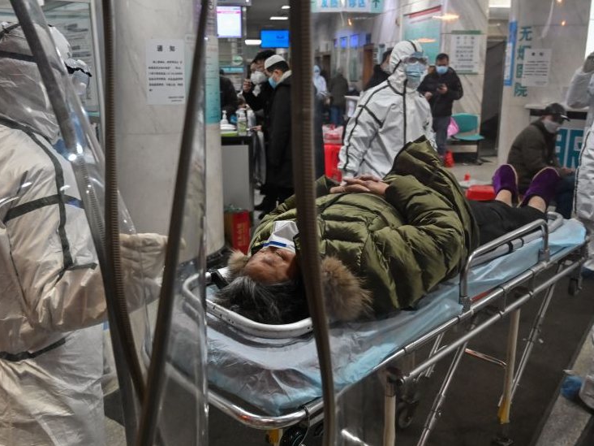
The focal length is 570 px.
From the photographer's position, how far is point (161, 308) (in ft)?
2.26

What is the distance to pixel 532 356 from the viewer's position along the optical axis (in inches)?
126

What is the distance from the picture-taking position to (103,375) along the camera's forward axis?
4.93 feet

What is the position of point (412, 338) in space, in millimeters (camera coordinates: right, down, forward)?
(345, 343, 1695)

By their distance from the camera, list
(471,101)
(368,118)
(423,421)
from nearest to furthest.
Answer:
1. (423,421)
2. (368,118)
3. (471,101)

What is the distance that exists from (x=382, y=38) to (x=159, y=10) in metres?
3.03

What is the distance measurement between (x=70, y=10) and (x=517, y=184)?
2845 mm

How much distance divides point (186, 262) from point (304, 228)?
0.23m

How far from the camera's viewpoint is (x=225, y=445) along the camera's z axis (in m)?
2.39

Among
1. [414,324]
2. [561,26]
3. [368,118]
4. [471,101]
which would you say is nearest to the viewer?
[414,324]

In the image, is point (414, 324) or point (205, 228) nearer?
point (205, 228)

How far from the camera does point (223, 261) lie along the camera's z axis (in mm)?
2015

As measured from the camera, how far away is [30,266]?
4.04 feet

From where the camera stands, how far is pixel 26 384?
1389mm

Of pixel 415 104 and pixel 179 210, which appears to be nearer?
pixel 179 210

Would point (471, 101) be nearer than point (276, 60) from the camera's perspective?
No

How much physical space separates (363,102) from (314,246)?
3.13m

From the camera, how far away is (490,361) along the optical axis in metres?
2.57

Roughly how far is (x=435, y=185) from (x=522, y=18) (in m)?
5.02

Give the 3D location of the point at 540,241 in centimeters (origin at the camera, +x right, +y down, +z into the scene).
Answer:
(102, 8, 237)

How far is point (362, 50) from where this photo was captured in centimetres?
294

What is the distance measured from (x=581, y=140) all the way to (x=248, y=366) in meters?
5.16

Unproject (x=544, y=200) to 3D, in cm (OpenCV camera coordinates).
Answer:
(152, -14, 348)
